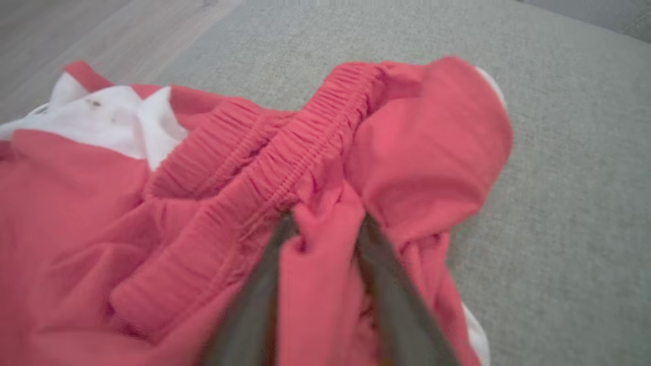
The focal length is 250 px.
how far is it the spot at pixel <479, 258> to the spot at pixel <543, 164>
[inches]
2.2

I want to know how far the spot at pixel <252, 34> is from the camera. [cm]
15.8

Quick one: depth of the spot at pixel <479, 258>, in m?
0.090

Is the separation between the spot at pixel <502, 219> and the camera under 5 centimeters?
no

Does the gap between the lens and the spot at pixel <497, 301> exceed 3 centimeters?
yes

